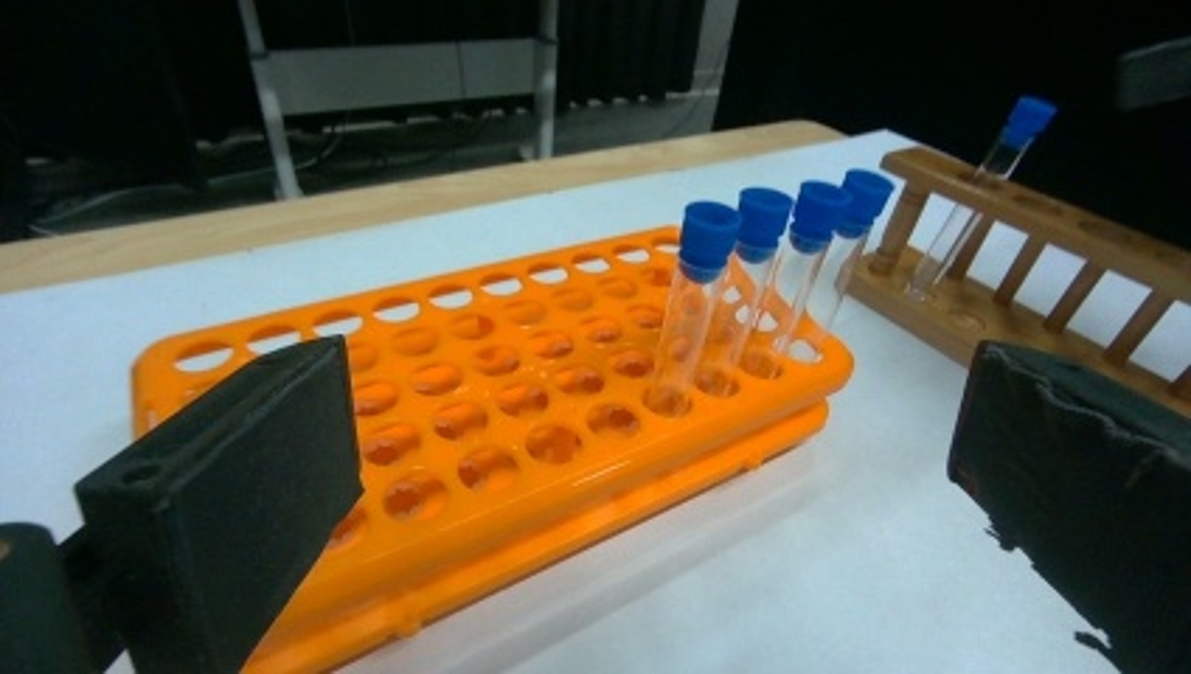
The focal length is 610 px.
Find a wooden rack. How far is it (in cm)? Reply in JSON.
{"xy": [970, 313], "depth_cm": 34.1}
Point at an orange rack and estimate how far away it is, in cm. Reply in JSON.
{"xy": [523, 459], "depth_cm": 18.7}
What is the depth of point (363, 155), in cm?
188.9
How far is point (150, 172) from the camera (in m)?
1.46
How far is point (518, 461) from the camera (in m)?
0.19
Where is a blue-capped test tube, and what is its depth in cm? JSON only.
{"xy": [709, 217], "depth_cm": 17.4}
